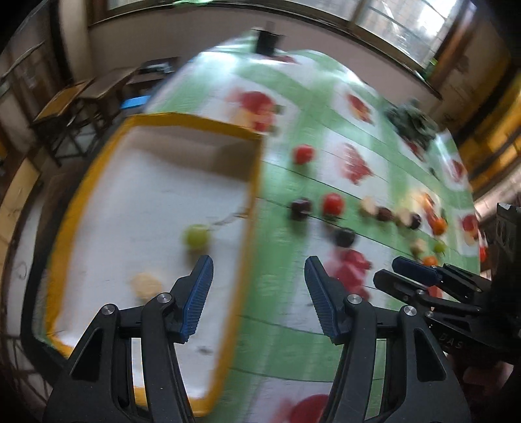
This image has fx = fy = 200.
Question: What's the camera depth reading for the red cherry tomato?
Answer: 26.2 centimetres.

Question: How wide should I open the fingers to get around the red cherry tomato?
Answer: 3.0 centimetres.

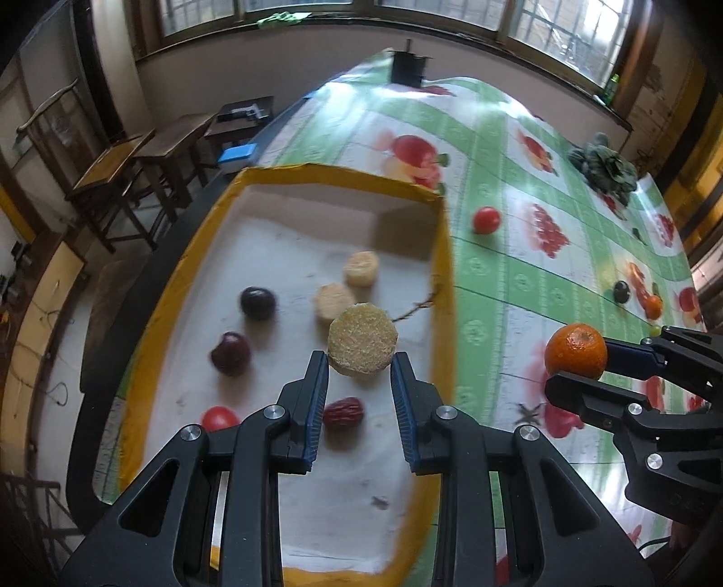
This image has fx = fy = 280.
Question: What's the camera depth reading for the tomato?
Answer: 14.4 centimetres.

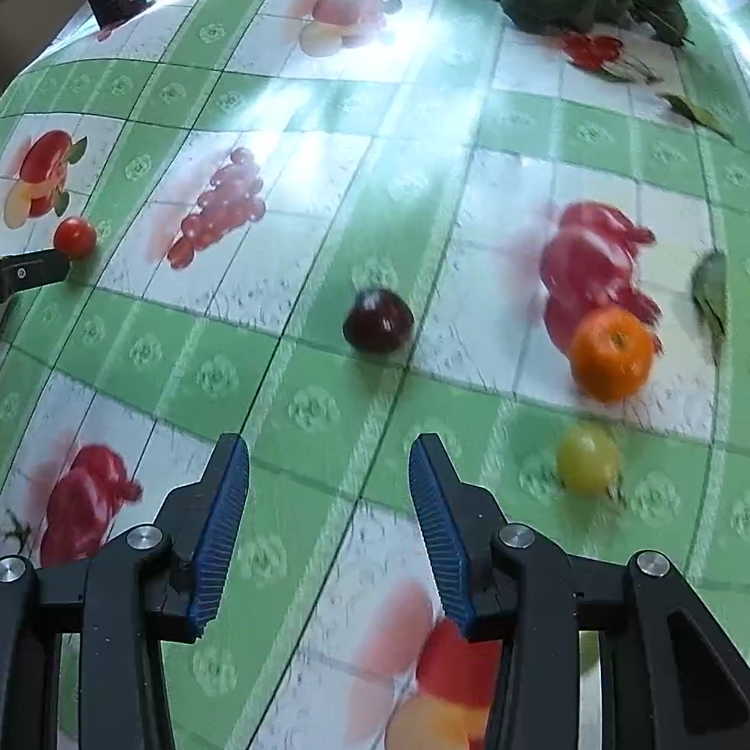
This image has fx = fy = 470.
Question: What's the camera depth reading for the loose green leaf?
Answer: 16.5 centimetres.

